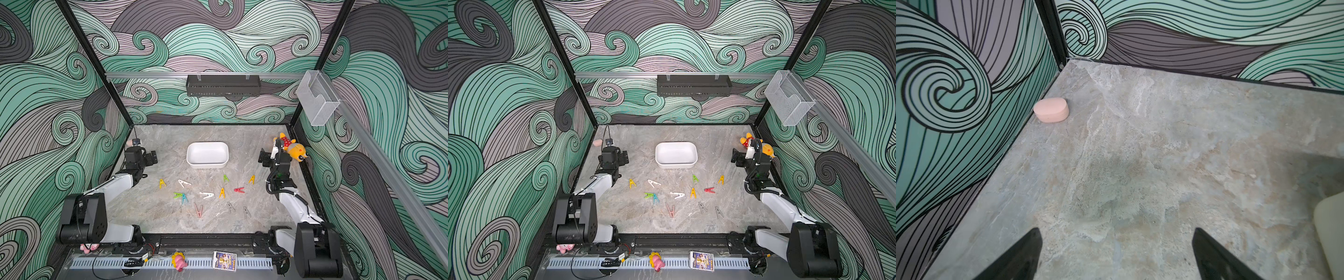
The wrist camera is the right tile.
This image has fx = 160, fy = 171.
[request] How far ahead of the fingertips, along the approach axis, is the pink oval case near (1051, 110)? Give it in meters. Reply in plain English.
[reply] Only counting the approach direction, the pink oval case near (1051, 110) is forward of the fingertip plane by 0.212 meters.
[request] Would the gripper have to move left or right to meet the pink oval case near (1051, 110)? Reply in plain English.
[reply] Horizontally, the pink oval case near (1051, 110) is offset from the gripper to the left.
